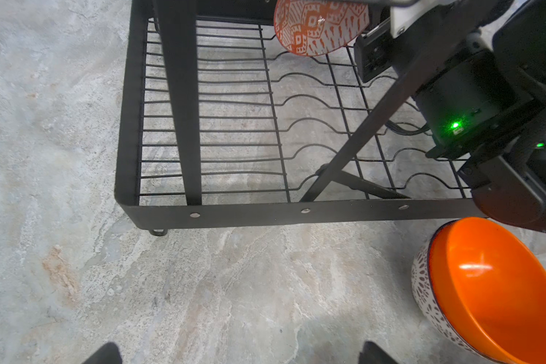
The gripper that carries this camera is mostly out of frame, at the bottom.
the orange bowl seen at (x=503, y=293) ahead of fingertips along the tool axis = 4.4 in.
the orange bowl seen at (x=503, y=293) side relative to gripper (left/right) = Right.
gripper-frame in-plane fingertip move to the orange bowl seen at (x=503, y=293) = 9.9 in to the right, 3.1 in down.
